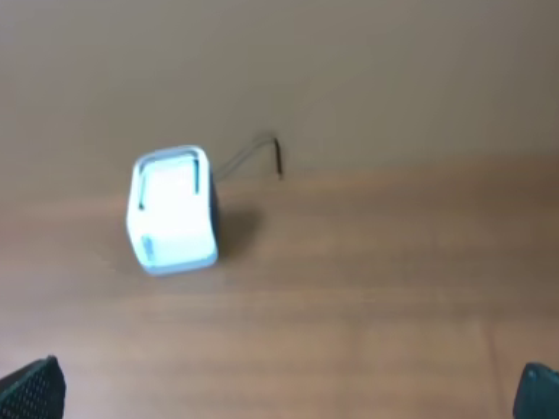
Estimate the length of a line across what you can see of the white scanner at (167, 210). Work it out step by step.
Actual size ≈ 9.9 cm
Edge pixels: (126, 217), (216, 203)
Size in pixels = √((216 − 126)² + (217 − 203)²) = 91 px
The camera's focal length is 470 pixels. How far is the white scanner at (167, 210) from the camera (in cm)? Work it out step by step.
Distance from the camera = focal length × actual size ÷ size in pixels = 470 × 9.9 ÷ 91 = 51.1 cm
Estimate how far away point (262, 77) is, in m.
0.592
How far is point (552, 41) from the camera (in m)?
0.528
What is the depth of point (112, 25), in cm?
57.7
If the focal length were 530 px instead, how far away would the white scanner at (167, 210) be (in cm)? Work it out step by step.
Distance from the camera = focal length × actual size ÷ size in pixels = 530 × 9.9 ÷ 91 = 57.7 cm
